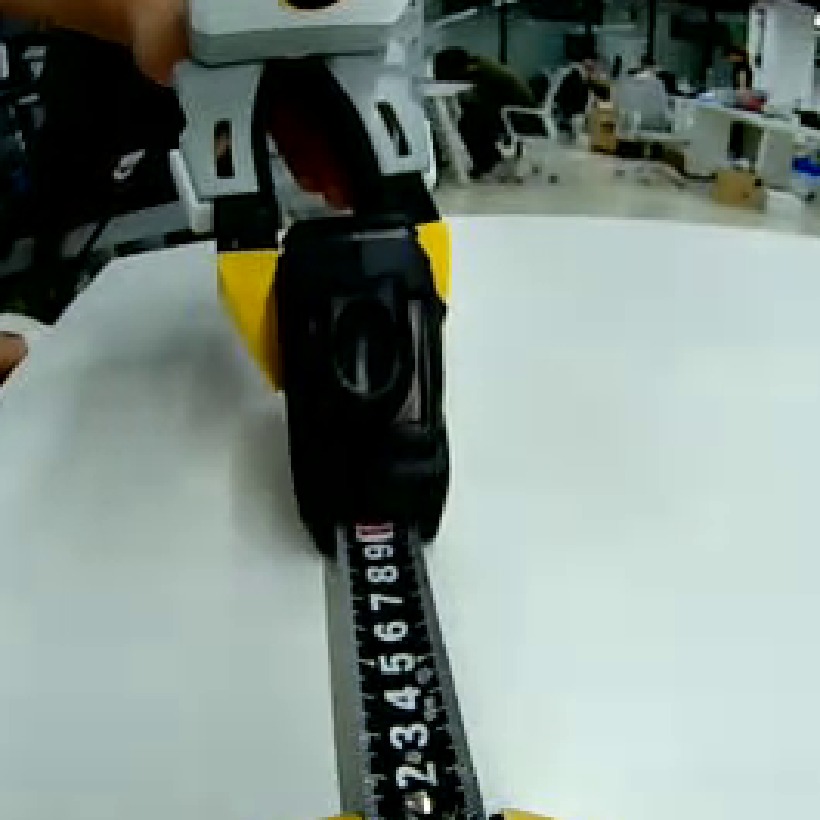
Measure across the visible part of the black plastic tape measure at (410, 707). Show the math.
True size: about 2.2 cm
Opposite edges: (358, 712), (456, 703)
Size in the image = sqrt((456 - 358)^2 + (712 - 703)^2) = 98 px
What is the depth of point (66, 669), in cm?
16.0
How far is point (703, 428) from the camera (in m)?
0.259
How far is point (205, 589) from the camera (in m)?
0.189
